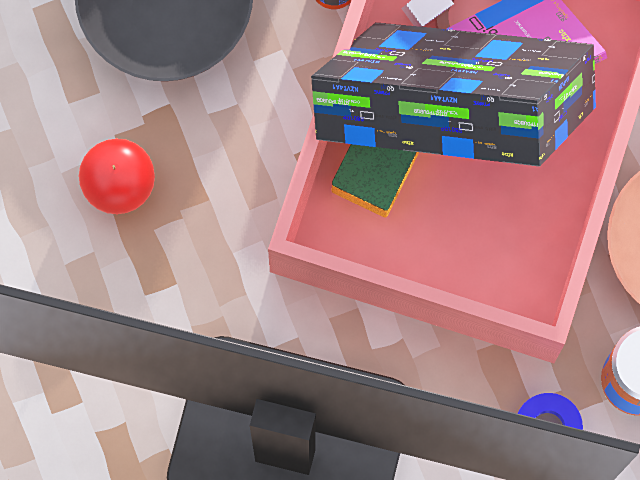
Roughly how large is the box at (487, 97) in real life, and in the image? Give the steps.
Real size: about 27.9 cm
Opposite edges: (311, 79), (594, 108)
Size in the image = sqrt((594 - 311)^2 + (108 - 79)^2) = 284 px
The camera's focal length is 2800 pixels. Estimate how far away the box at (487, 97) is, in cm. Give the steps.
Depth = focal length * real size / size in the image = 2800 * 27.9 / 284 = 275.1 cm
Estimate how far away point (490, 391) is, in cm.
280.4
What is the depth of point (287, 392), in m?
2.443
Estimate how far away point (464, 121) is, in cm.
263.9
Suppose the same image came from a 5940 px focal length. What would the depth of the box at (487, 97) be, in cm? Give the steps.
Depth = focal length * real size / size in the image = 5940 * 27.9 / 284 = 583.5 cm
